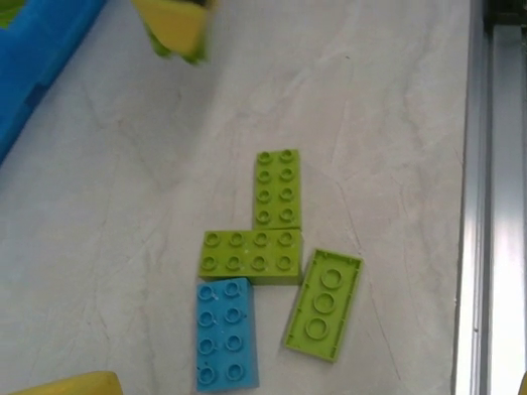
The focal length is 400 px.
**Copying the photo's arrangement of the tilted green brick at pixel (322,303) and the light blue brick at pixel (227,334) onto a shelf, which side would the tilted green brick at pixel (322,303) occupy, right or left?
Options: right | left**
right

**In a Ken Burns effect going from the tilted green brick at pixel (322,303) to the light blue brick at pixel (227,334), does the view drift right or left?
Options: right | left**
left

